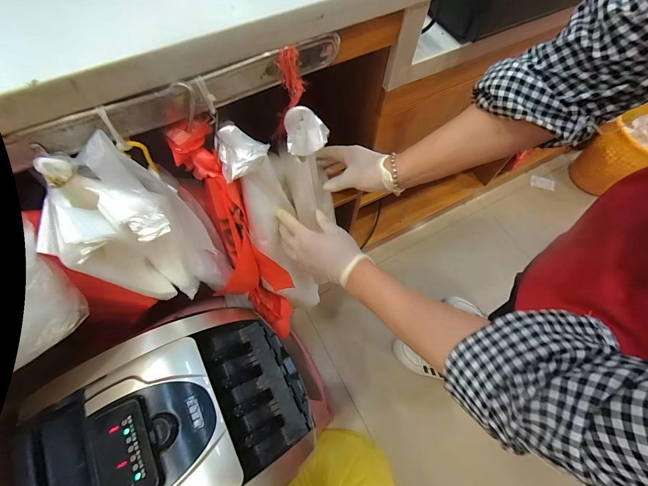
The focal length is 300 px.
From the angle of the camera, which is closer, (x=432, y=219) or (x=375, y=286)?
(x=375, y=286)

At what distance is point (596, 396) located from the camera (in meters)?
0.183

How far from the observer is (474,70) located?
0.442 metres

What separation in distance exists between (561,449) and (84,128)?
42.5cm

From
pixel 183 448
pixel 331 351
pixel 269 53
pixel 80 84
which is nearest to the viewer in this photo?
pixel 80 84

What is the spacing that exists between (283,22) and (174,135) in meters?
0.143

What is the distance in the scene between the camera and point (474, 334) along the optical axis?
0.263m

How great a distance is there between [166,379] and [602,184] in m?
1.421

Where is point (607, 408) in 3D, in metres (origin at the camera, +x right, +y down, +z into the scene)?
(0.177, 0.103, 0.184)

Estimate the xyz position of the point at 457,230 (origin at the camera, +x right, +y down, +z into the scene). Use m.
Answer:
(0.510, -0.046, 1.129)

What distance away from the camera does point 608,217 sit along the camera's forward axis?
43.6 centimetres

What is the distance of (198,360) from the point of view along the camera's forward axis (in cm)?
37.0

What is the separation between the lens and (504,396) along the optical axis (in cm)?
22.5

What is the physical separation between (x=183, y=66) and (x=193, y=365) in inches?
12.73

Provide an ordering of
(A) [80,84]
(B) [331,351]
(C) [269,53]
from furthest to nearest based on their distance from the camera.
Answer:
(B) [331,351] → (C) [269,53] → (A) [80,84]

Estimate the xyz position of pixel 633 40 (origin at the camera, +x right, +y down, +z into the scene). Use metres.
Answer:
(0.232, -0.152, 0.221)

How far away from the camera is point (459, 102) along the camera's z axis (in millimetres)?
493

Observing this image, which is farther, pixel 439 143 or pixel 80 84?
pixel 439 143

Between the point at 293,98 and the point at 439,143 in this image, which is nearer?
the point at 293,98

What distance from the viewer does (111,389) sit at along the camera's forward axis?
339mm

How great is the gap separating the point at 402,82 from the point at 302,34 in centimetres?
17.5

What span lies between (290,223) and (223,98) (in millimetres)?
182

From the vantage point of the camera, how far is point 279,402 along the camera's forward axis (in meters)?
0.434
